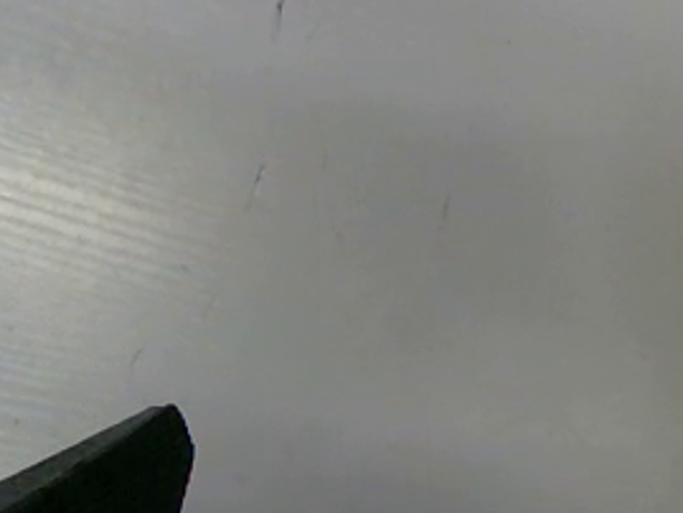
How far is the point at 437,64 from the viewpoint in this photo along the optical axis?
0.34m

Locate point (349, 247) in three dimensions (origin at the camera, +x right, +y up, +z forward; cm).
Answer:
(0.3, 0.3, 33.5)

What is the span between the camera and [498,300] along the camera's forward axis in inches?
13.58

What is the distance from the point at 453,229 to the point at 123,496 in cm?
22.6

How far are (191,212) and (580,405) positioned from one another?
0.15 meters

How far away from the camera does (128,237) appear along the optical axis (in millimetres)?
321

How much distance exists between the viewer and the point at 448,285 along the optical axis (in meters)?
0.34

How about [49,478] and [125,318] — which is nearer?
[49,478]

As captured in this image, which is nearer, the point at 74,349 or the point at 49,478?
the point at 49,478

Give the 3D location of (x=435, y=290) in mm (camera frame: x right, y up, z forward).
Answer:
(33, -12, 340)

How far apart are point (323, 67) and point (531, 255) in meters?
0.10

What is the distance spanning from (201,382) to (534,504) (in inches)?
4.83

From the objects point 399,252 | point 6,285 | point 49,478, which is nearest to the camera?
point 49,478

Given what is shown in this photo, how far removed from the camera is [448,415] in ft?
1.11

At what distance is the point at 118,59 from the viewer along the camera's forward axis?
12.76 inches

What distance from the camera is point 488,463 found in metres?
0.34

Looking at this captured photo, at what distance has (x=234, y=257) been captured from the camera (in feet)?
1.07

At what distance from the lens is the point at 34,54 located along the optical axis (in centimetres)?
31.9

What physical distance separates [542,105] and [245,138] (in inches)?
4.13

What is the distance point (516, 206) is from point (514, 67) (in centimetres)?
4.9

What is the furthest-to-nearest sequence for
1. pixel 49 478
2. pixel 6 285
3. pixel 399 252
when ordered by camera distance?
pixel 399 252 > pixel 6 285 > pixel 49 478

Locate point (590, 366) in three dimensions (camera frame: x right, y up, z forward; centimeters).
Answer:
(9.0, -4.0, 35.1)
